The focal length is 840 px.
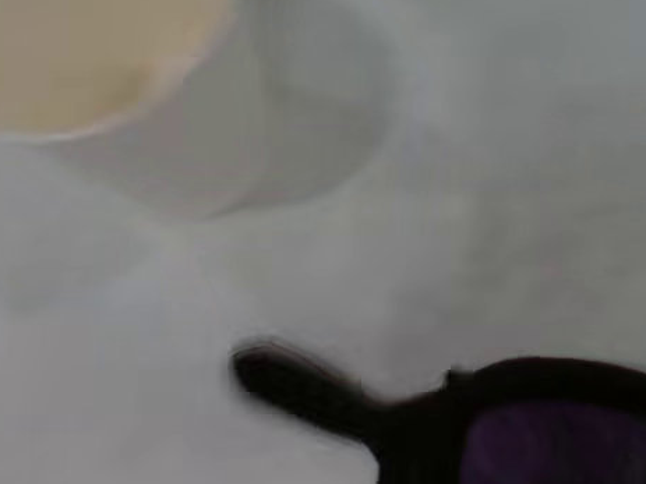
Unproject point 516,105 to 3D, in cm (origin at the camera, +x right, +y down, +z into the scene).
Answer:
(5.0, -3.5, 21.3)

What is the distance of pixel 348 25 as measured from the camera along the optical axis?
0.224m

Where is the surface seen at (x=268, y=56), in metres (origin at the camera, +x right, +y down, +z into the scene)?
(-0.014, -0.050, 0.225)

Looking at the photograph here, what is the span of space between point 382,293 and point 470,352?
0.026m

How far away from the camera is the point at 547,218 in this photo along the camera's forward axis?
8.16 inches

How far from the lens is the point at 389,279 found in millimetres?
211

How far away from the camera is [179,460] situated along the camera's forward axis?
0.211 m

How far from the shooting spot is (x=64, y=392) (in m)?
0.219

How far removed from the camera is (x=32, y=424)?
0.218 meters

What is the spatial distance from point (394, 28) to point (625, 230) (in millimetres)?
79

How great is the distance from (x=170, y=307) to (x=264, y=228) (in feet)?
0.102

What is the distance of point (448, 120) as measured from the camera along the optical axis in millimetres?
215

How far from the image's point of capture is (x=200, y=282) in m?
0.218

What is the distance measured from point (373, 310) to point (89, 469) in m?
0.079

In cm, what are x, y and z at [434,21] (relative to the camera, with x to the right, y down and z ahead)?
(2.9, -5.8, 22.0)

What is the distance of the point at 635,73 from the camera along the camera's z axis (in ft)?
0.688

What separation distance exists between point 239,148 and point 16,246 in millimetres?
67

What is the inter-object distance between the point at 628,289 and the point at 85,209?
139 millimetres
